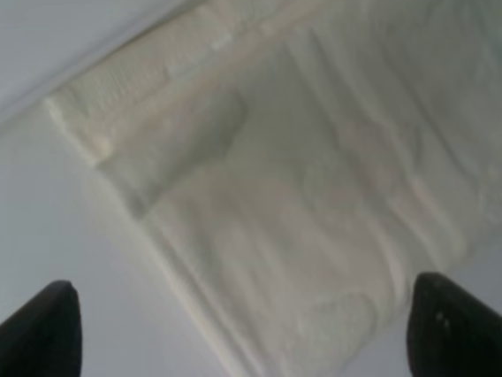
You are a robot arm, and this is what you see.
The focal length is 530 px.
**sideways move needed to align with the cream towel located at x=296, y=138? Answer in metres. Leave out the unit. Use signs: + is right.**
0.021

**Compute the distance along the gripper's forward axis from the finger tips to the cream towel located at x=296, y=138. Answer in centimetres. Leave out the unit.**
6.5

